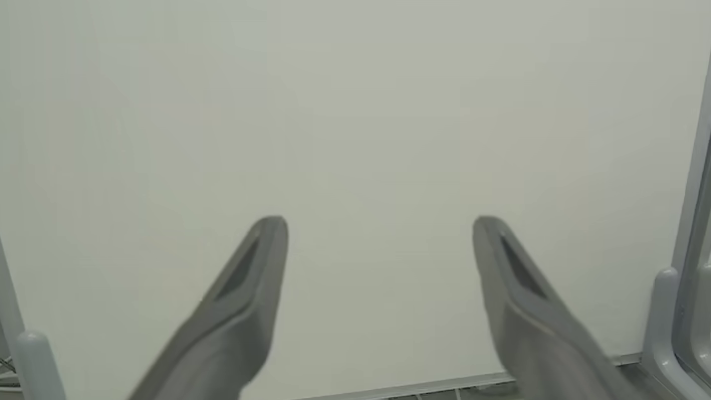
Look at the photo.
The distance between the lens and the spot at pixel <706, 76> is 65.8 cm.
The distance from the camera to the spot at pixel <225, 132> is 62.6 cm.
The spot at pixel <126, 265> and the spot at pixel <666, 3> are 80.6 cm apart.
